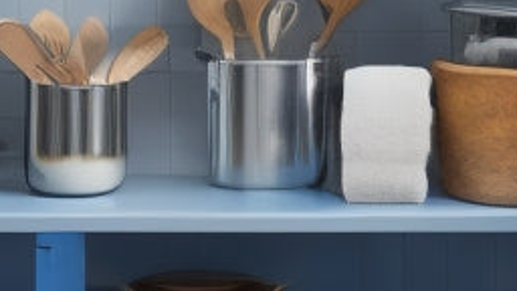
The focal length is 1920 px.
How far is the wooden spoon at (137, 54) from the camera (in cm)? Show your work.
Edges: (107, 83), (164, 29)
Actual size across the line of sight ≈ 10.8 cm
Apparent size = √((164 − 107)² + (83 − 29)²) = 79 px
Distance = focal length × actual size ÷ apparent size = 1920 × 10.8 ÷ 79 = 262.5 cm
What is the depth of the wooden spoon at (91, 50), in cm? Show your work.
Edges: (98, 18), (81, 83)
Actual size across the line of sight ≈ 9.4 cm
Apparent size = √((98 − 81)² + (83 − 18)²) = 67 px
Distance = focal length × actual size ÷ apparent size = 1920 × 9.4 ÷ 67 = 269.4 cm
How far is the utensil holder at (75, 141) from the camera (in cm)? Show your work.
Edges: (75, 85), (75, 197)
Actual size across the line of sight ≈ 14.9 cm
Apparent size = 197 − 85 = 112 px
Distance = focal length × actual size ÷ apparent size = 1920 × 14.9 ÷ 112 = 255.4 cm
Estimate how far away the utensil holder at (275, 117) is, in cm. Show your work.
Edges: (267, 58), (267, 190)
Actual size across the line of sight ≈ 18.3 cm
Apparent size = 190 − 58 = 132 px
Distance = focal length × actual size ÷ apparent size = 1920 × 18.3 ÷ 132 = 266.2 cm
